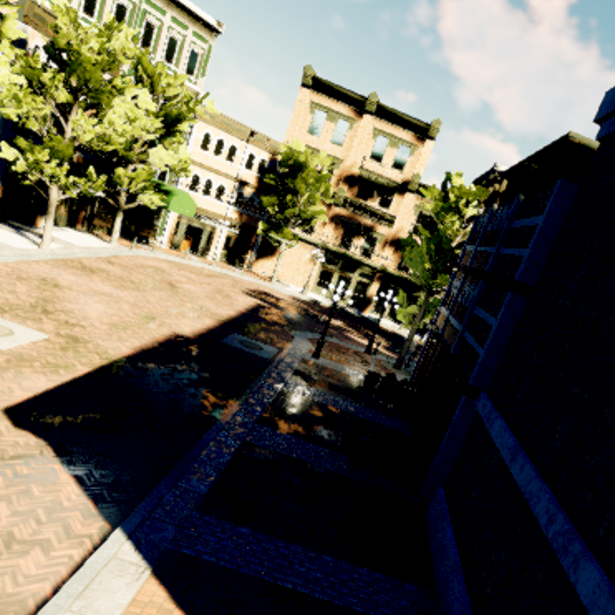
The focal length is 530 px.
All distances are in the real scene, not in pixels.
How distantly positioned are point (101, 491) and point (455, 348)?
11.1 metres

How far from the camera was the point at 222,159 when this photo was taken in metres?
40.1

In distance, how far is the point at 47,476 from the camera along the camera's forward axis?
10.1 meters

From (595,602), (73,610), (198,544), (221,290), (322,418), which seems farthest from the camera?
(221,290)

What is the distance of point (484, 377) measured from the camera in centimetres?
1286

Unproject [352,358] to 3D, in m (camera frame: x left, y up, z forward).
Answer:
(-2.38, -2.66, 26.59)

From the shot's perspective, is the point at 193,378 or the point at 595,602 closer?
the point at 595,602

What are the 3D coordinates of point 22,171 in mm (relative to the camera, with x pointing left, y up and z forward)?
(12055, 5619, 26263)

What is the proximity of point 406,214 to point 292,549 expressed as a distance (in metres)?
35.8

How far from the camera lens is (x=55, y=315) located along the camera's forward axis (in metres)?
18.8

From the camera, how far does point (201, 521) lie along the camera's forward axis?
976 centimetres

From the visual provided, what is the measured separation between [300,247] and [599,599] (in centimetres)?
3994

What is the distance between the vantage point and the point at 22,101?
23.7m

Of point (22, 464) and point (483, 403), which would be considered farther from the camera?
point (483, 403)

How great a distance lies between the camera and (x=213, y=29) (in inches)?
1443

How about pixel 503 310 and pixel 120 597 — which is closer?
pixel 120 597

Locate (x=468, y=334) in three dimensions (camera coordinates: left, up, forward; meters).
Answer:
(-5.11, -0.85, 16.19)

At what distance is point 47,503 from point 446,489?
8259 millimetres

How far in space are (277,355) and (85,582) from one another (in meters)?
15.7

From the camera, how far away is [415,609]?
889 cm

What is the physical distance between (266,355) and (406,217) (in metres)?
24.0

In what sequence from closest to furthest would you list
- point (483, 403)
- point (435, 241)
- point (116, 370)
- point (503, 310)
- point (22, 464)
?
point (22, 464) → point (483, 403) → point (503, 310) → point (116, 370) → point (435, 241)

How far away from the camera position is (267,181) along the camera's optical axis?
130ft
